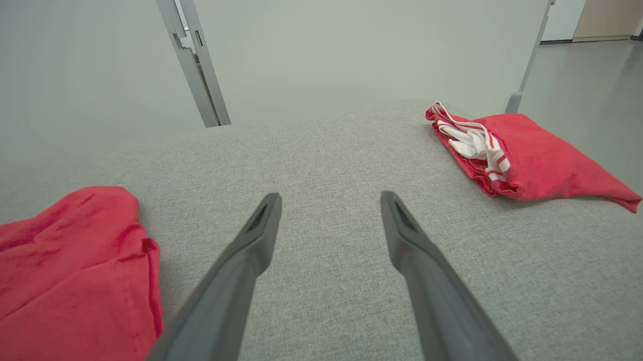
**Roughly how much farther back than the surface at <436, 173> is the surface at <263, 20>? [centimeters] Just the number.**
33.5

**Roughly how much farther back than the surface at <424, 211> is the surface at <191, 79>? [centimeters] Just the number.**
43.1

**Roughly how much farther back than the surface at <577, 310> is the surface at <65, 50>? [centimeters] Just the number.**
40.8

**What is the true 3D distance from the surface at <577, 310> to the surface at <436, 173>? [centimeters] Just the number.**
15.9

